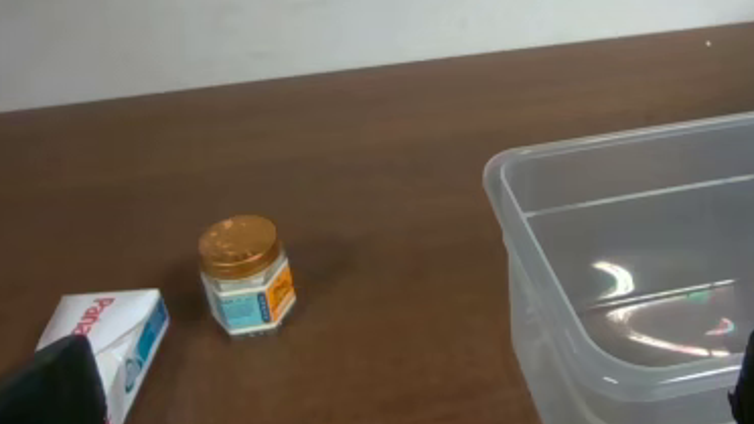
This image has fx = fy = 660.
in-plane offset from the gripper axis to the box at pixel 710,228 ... Right 14 centimeters, down 11 centimeters
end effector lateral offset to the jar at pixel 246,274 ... Left 9 centimeters
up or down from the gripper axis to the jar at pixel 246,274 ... Down
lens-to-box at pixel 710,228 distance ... 32 centimeters
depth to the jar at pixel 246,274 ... 32 centimeters
